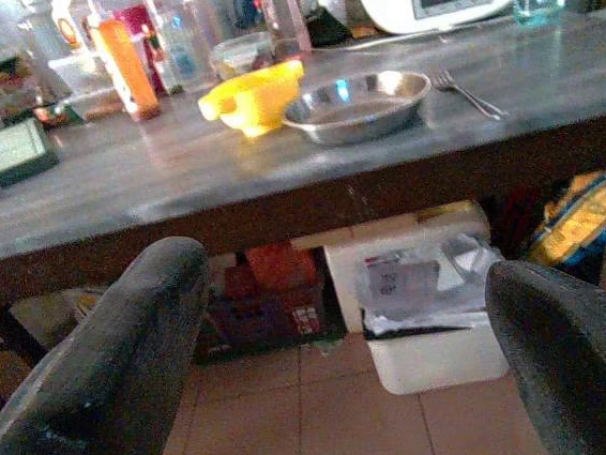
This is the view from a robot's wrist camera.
- Width of the orange bottle please.
- 4.9 centimetres
- what depth is the orange bottle at
- 64.2 centimetres
